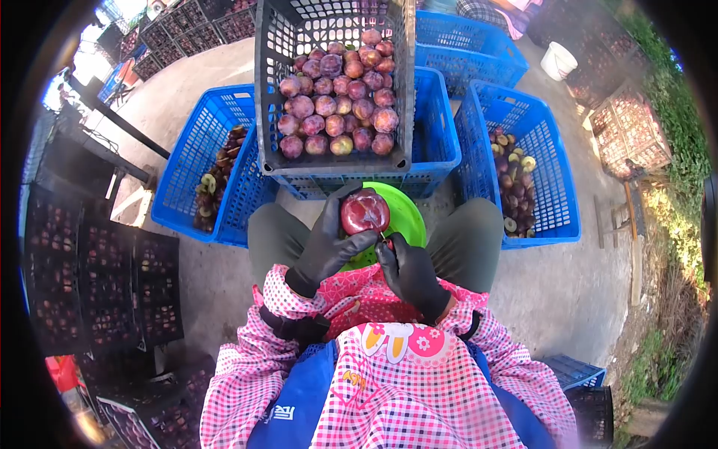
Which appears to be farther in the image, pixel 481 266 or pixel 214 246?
pixel 214 246

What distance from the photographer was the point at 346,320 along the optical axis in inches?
15.22

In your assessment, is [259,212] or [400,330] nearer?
[400,330]

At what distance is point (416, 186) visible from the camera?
72.1cm

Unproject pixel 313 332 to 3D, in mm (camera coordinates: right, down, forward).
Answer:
(-93, 169, 348)

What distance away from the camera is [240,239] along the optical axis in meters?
0.659

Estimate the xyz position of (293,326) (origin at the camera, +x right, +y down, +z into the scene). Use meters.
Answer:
(-0.126, 0.159, 0.345)

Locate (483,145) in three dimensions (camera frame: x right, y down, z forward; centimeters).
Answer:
(32.4, -24.3, 56.5)

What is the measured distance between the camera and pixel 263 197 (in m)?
0.764

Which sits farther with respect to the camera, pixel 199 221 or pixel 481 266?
pixel 199 221

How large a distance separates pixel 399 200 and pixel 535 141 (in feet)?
2.130

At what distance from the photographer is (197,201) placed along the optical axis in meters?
0.737

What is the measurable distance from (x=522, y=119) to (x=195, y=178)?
135.5 cm

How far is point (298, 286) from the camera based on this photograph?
324 mm

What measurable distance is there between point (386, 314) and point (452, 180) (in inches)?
25.39

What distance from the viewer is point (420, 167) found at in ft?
1.785

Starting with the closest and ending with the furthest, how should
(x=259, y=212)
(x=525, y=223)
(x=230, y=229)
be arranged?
(x=259, y=212) → (x=230, y=229) → (x=525, y=223)

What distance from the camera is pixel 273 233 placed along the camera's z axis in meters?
0.459

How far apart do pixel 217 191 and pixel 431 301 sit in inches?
33.60

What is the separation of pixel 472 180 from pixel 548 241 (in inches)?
12.23

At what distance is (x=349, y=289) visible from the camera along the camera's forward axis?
441 mm

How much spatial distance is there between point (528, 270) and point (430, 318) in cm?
73.4

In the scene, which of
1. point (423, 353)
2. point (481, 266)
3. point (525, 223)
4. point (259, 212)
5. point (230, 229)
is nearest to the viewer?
point (423, 353)
